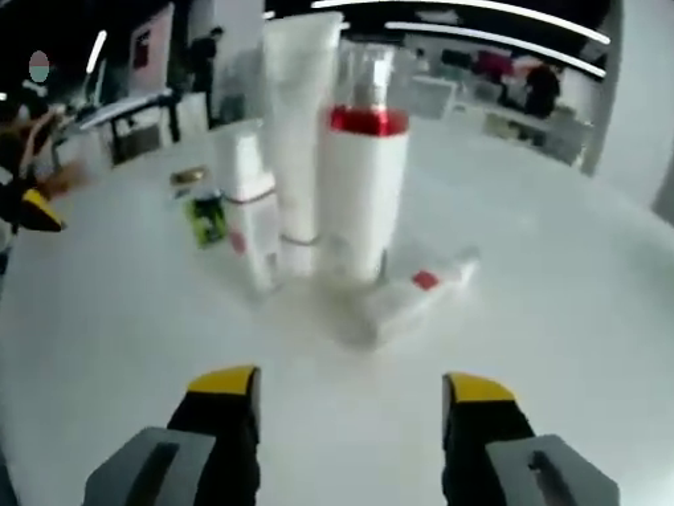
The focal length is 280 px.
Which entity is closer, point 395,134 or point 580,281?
point 395,134

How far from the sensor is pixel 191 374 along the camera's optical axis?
14.6 cm

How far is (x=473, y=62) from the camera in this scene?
2954 millimetres

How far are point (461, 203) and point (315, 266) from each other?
0.744 ft

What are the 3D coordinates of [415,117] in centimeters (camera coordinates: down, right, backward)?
(-46.7, 26.4, -85.9)

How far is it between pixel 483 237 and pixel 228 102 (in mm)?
4309

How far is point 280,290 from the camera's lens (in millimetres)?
208

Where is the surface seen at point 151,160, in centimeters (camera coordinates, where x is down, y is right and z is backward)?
(-19.1, -39.9, -48.2)

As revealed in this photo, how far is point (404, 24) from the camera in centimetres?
304.3

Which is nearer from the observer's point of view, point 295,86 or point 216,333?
point 295,86

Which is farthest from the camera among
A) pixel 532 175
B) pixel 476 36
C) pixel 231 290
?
pixel 476 36

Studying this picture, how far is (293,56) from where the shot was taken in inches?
5.31

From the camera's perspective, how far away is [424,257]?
0.802ft

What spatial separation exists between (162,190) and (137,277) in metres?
0.204

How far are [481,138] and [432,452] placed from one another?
82.6cm

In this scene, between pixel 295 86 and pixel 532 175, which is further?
pixel 532 175

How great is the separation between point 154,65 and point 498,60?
163.97 inches

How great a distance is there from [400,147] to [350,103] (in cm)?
3.6

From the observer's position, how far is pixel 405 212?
308 millimetres

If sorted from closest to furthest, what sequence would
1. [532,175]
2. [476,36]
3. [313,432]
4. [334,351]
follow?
[313,432], [334,351], [532,175], [476,36]

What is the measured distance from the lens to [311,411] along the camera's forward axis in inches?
5.34

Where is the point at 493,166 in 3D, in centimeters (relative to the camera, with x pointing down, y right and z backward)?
(-17.4, 31.3, -48.3)

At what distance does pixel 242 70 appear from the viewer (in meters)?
3.385
